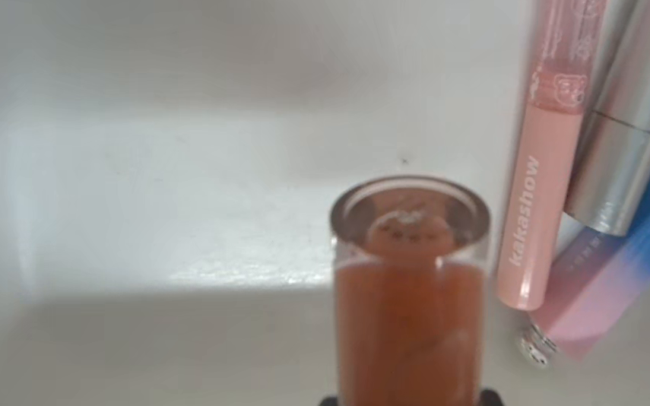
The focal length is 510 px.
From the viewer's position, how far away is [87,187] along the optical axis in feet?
0.502

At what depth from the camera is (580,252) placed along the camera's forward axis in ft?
0.543

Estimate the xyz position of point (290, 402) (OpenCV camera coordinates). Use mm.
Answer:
(-9, 61, 186)

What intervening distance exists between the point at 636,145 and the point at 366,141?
8.1cm

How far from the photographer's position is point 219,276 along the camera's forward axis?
166mm

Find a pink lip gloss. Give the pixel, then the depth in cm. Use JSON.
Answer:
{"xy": [553, 141], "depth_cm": 14.2}

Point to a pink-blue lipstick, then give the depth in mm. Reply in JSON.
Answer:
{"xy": [623, 283], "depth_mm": 161}

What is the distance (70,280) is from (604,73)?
0.558ft

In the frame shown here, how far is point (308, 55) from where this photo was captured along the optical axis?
0.463 ft

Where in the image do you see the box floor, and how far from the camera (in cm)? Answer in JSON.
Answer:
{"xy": [133, 101], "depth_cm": 14.4}

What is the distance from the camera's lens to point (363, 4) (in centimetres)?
13.6

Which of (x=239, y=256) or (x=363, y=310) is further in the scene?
(x=239, y=256)

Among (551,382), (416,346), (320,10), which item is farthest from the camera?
(551,382)

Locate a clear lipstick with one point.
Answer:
(407, 331)

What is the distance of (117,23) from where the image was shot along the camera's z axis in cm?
13.6

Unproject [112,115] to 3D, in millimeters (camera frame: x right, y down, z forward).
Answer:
(-55, -23, 146)

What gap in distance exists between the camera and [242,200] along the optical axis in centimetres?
15.7

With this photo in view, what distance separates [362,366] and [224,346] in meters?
0.105

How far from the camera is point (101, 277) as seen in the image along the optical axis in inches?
6.46

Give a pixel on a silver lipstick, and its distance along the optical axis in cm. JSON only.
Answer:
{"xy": [642, 101], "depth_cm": 13.5}

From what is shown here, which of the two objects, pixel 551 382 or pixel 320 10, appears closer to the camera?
pixel 320 10
